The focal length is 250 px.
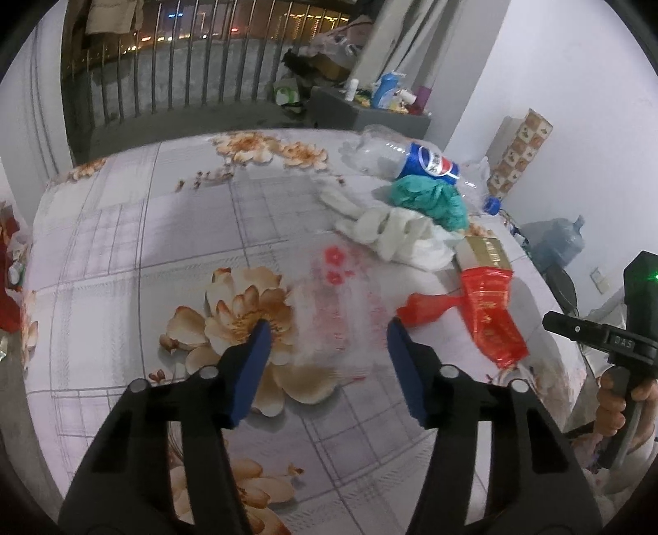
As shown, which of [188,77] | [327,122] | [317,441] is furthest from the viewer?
[188,77]

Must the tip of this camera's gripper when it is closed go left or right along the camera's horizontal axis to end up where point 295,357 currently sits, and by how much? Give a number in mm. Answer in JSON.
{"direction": "left", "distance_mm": 24}

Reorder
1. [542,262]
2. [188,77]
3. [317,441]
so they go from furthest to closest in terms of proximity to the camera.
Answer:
[188,77]
[542,262]
[317,441]

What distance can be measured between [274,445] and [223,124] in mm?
1827

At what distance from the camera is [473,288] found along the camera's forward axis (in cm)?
22.1

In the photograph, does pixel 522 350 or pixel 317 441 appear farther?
pixel 522 350

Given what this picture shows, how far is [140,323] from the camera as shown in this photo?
0.147 meters

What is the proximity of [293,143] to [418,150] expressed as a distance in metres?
0.183

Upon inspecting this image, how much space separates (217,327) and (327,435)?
107 mm

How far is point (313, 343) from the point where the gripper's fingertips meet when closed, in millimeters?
54

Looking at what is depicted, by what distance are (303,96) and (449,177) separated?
1.849 metres

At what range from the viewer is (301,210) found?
0.265 m

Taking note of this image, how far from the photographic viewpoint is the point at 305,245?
0.234 m

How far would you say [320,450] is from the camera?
128 mm

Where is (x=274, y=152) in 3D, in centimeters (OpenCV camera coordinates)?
(-7.9, -15.5, 32.7)

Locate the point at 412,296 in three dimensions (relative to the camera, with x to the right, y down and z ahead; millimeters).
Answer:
(70, 30, 205)

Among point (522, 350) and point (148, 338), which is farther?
point (522, 350)

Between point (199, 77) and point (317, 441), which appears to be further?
point (199, 77)

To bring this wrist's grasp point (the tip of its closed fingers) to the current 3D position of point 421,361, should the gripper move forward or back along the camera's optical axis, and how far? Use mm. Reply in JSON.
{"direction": "back", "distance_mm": 50}

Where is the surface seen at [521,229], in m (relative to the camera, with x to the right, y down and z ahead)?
(1.377, -0.234, 1.434)

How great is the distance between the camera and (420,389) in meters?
0.070

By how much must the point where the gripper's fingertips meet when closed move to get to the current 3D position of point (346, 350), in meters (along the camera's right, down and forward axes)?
(0.012, 0.031, 0.049)

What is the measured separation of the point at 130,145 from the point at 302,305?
1.758 metres

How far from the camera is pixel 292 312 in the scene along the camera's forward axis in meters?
0.189

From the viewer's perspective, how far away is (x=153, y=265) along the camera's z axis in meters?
0.180

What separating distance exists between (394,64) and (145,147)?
1.405m

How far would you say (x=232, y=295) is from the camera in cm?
18.5
